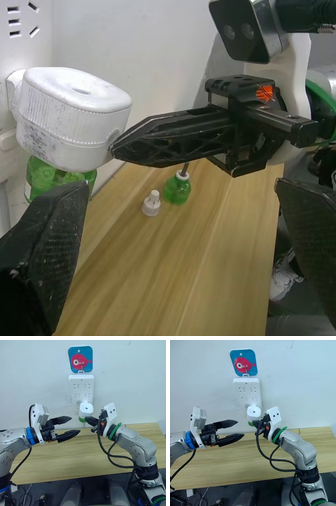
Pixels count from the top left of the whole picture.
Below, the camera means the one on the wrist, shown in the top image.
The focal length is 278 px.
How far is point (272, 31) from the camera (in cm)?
13.8
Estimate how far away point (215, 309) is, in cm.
34.3
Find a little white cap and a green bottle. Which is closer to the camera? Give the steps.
Little white cap: pixel (151, 203), depth ≈ 43.2 cm
Green bottle: pixel (53, 178), depth ≈ 14.8 cm
Compare the depths: 14.8 < 43.2
Closer to the camera: green bottle
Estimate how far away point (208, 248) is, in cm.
40.8
